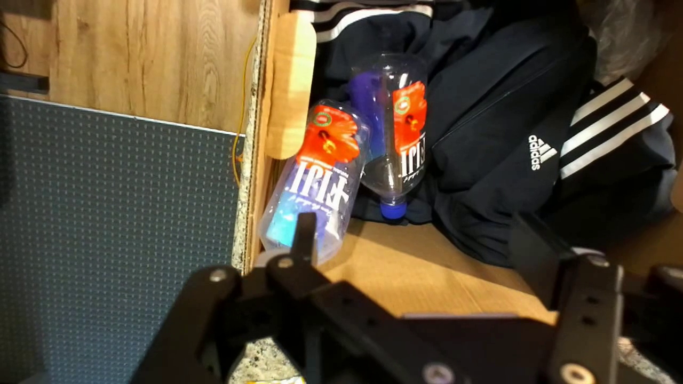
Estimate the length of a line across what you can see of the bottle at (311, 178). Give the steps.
True size ~ 6.3 cm
Endpoints: (283, 169), (356, 194)
Apparent size = sqrt((356 - 283)**2 + (194 - 169)**2) = 77 px
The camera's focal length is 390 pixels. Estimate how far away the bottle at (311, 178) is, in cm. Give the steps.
Depth = focal length * true size / apparent size = 390 * 6.3 / 77 = 31.9 cm
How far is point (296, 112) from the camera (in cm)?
29.4
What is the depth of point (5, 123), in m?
1.313
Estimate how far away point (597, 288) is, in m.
0.100
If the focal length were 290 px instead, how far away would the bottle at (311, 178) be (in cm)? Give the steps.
Depth = focal length * true size / apparent size = 290 * 6.3 / 77 = 23.7 cm
